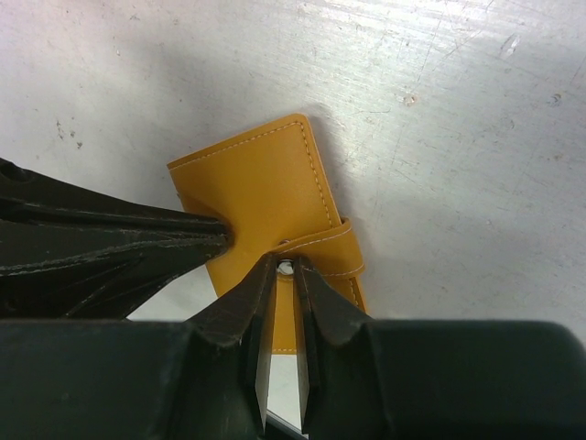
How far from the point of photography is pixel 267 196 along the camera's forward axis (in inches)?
5.99

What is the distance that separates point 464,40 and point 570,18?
0.089 ft

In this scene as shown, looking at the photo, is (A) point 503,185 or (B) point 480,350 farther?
(A) point 503,185

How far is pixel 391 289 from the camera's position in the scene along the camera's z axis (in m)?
0.155

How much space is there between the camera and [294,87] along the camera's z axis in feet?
0.470

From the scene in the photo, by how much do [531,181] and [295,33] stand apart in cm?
9.9

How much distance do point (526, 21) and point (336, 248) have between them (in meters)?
0.096

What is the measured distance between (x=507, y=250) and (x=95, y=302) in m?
0.160

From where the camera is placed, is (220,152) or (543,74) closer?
(543,74)

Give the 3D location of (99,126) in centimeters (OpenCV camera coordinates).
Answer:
(-10.6, -5.1, 19.8)

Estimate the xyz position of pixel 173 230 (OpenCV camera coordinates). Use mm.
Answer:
(-48, 5, 146)

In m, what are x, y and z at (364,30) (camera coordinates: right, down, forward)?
(0.026, -0.066, 0.125)

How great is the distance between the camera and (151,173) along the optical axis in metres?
0.193

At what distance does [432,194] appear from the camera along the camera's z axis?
13.4cm

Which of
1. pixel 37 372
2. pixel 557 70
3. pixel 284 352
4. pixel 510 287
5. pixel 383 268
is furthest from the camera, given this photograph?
pixel 284 352

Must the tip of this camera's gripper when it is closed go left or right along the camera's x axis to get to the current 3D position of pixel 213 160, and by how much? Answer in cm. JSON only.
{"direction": "left", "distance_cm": 3.1}

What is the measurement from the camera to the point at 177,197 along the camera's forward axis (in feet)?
0.627

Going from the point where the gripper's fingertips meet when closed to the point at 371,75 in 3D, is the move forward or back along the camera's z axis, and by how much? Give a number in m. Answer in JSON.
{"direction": "back", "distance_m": 0.020}

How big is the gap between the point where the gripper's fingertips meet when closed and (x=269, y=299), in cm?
3.5

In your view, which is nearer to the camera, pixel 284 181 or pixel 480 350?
pixel 480 350

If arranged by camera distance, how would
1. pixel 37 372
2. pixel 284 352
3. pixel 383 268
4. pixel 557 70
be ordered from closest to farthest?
pixel 37 372, pixel 557 70, pixel 383 268, pixel 284 352

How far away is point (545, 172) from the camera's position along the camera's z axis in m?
0.116

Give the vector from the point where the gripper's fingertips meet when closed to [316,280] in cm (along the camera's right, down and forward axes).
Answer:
(1.1, 0.0, -3.8)

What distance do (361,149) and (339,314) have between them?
3.01 inches

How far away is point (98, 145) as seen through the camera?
20.4 centimetres

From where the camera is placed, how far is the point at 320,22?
0.131 m
